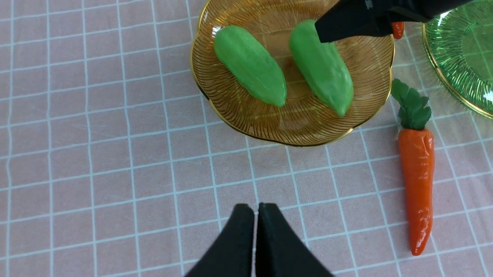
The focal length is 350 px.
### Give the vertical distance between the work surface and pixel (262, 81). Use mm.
46

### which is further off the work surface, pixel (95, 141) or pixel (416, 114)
pixel (416, 114)

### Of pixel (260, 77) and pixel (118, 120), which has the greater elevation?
pixel (260, 77)

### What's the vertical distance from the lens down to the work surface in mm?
410

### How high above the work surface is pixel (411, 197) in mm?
17

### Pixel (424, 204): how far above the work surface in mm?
24

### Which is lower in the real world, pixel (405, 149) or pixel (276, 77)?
pixel (405, 149)

